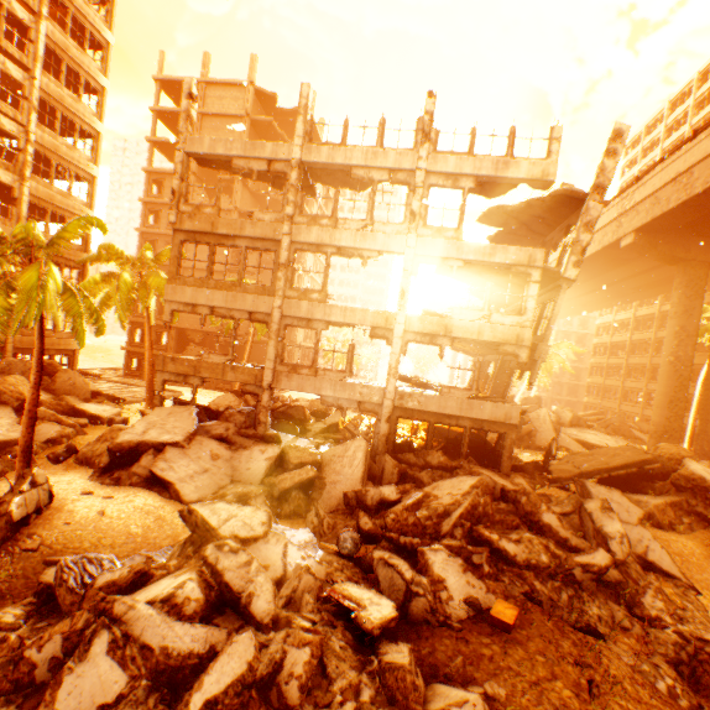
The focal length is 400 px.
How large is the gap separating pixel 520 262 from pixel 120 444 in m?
15.7

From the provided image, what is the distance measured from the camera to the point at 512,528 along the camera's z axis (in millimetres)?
9669

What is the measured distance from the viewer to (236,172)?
60.6ft

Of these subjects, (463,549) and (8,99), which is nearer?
(463,549)

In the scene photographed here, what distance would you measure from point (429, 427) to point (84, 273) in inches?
1040

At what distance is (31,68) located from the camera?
2281 centimetres

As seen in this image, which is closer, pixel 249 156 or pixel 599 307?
pixel 249 156

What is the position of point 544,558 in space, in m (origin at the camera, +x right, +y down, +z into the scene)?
(4.19, 4.50, 8.58)

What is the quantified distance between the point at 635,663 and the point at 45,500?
13675mm

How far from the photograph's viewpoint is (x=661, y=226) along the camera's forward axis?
82.7 ft

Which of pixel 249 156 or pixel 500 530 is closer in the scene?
pixel 500 530

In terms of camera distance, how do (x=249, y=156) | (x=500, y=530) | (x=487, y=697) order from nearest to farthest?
1. (x=487, y=697)
2. (x=500, y=530)
3. (x=249, y=156)

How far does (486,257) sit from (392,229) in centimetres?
380

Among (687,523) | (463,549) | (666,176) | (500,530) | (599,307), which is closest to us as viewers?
(463,549)

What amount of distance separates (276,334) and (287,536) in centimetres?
896

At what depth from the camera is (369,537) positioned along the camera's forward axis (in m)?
9.87

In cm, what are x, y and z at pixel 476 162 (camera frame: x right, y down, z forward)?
(464, -731, 1544)

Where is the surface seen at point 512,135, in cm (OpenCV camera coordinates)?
(598, -831, 1542)

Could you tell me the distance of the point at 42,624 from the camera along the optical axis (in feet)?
21.5

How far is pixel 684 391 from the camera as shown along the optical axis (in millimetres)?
26034

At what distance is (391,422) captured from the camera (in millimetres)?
15749

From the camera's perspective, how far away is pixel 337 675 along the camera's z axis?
5.23 meters

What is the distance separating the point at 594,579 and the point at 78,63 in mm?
36569
